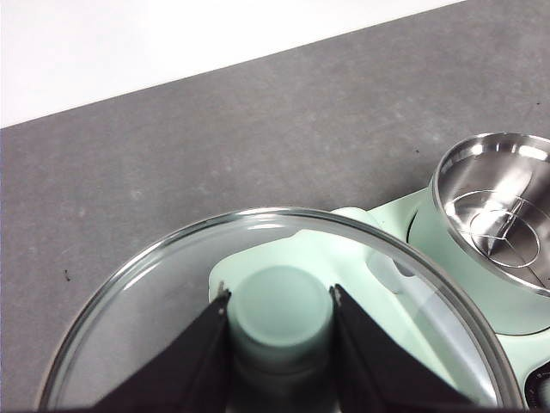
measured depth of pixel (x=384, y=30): 70.3 centimeters
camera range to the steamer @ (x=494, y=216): 37.2 centimeters
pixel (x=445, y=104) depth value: 58.7 centimeters
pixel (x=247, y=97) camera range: 59.7 centimeters
